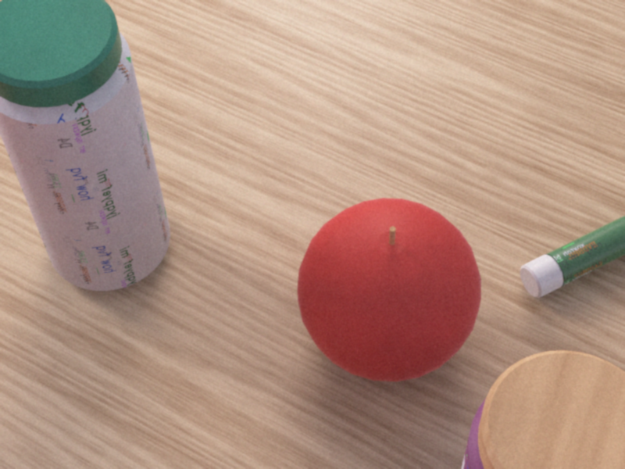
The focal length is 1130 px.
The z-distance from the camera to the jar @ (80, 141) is 45cm.
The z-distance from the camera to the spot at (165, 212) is 54cm.
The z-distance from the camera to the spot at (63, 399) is 51cm.
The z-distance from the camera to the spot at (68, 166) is 46cm.
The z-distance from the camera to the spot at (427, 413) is 51cm.
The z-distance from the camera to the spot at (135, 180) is 49cm.
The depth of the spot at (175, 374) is 52cm.
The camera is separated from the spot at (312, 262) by 48cm.
